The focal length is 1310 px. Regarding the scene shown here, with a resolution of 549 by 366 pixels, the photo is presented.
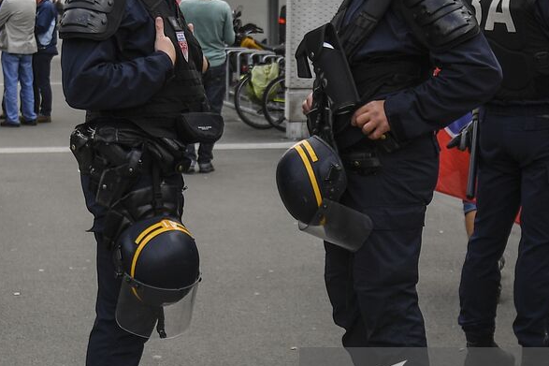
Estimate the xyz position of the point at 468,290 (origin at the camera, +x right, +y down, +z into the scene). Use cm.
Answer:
(81, 45, 554)

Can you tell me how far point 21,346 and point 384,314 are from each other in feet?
7.61

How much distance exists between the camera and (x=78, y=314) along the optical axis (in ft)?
21.8

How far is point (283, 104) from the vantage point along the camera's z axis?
15.5 metres

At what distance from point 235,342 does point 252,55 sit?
42.7 ft

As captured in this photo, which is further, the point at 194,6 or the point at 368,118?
the point at 194,6

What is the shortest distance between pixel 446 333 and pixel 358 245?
84.2 inches

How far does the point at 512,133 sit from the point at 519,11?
19.3 inches

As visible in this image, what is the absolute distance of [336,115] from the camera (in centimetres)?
434

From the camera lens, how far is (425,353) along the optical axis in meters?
4.36

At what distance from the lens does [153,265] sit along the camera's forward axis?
159 inches

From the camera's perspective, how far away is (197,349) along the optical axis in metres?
5.97

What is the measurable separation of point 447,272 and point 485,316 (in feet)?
7.13

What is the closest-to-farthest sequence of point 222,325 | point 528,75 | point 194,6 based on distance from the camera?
point 528,75 → point 222,325 → point 194,6

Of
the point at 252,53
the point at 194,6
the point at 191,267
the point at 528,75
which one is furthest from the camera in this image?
the point at 252,53

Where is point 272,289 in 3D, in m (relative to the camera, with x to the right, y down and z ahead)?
(-0.01, 0.58, 7.21)

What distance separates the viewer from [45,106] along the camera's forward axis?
1741 cm

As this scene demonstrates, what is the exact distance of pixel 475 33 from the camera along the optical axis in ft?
14.0

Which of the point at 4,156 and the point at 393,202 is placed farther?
the point at 4,156

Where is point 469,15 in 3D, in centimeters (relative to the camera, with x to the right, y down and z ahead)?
(64, -55, 427)

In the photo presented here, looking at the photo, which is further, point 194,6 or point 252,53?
point 252,53

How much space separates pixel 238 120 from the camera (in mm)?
17413

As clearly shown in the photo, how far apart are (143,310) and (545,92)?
2036 millimetres
